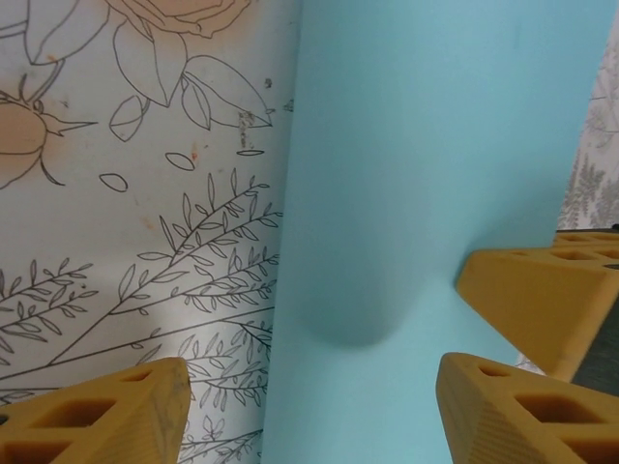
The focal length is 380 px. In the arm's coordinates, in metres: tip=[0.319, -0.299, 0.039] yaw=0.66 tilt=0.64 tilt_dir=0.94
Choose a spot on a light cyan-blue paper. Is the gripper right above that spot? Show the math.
Light cyan-blue paper: pixel (441, 108)
Going straight down, the gripper lands at: (264, 332)
Offset right in the picture ≈ 0.045 m
Offset up in the picture ≈ 0.063 m
Picture right, in the arm's axes = (cos(yaw), sin(yaw)) = (cos(0.66), sin(0.66)) = (0.790, 0.613)
Picture up, in the arm's axes = (-sin(yaw), cos(yaw)) = (-0.613, 0.790)
Move = offset right · picture right + offset up · picture up = 0.045 · (0.790, 0.613) + 0.063 · (-0.613, 0.790) = (-0.003, 0.077) m
Goal = tip + move = (0.319, -0.299) + (-0.003, 0.077) = (0.316, -0.222) m
Distance to move = √((-0.003)² + 0.077²) = 0.077 m
Lined up (within 0.02 m)? 0.077 ≥ 0.02, so no
